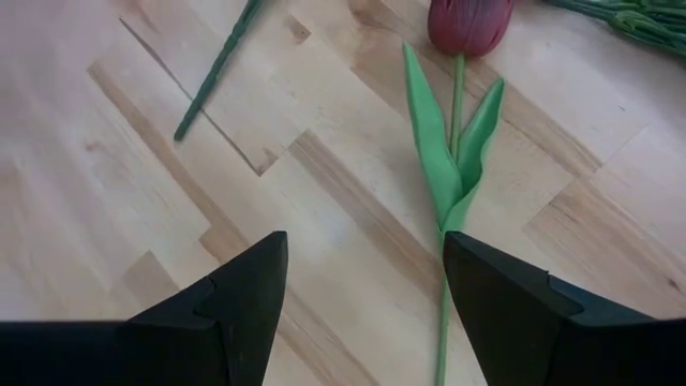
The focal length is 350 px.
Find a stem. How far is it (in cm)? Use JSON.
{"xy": [458, 86], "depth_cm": 19.3}
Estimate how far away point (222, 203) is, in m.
0.220
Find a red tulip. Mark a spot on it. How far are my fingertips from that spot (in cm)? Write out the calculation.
Where the fingertips would meet: pixel (374, 247), depth ≈ 10.9 cm
Red tulip: pixel (467, 21), depth ≈ 17.3 cm
Ahead = object depth - fingertip depth = 17.3 - 10.9 = 6.4 cm
Right of the fingertips ≈ 5.4 cm
Down from the fingertips ≈ -10.2 cm
Straight-line distance = √(ahead² + right² + down²) = √(6.4² + 5.4² + (-10.2)²) = 13.2 cm
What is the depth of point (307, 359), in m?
0.201
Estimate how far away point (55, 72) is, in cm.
25.5
